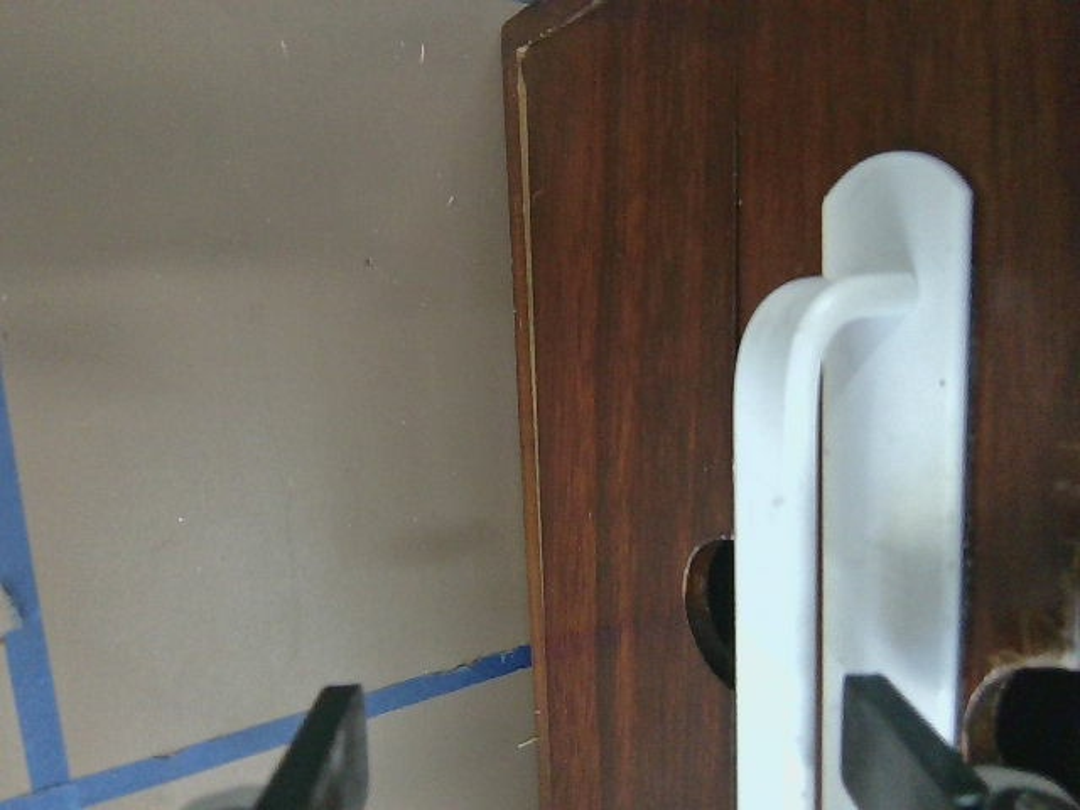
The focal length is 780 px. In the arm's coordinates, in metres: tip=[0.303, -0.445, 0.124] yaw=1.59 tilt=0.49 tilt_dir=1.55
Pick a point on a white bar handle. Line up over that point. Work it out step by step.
White bar handle: at (775, 557)
Spot straight below the gripper: (406, 539)
Error right in the image: about 0.017 m
Error up in the image: about 0.034 m (measured parallel to the ground, though from here the point appears below the landing spot)
Image right, in the arm's axes = (cos(yaw), sin(yaw)) = (cos(1.59), sin(1.59)) = (-0.019, 1.000)
Image up, in the arm's axes = (-sin(yaw), cos(yaw)) = (-1.000, -0.019)
Move = error right * image right + error up * image up = 0.017 * (-0.019, 1.000) + 0.034 * (-1.000, -0.019) = (-0.034, 0.016) m
New position = tip + move = (0.303, -0.445) + (-0.034, 0.016) = (0.269, -0.429) m
Length of the move = sqrt((-0.034)^2 + 0.016^2) = 0.038 m
Lined up to begin with (within 0.02 m)? 0.038 >= 0.02, so no
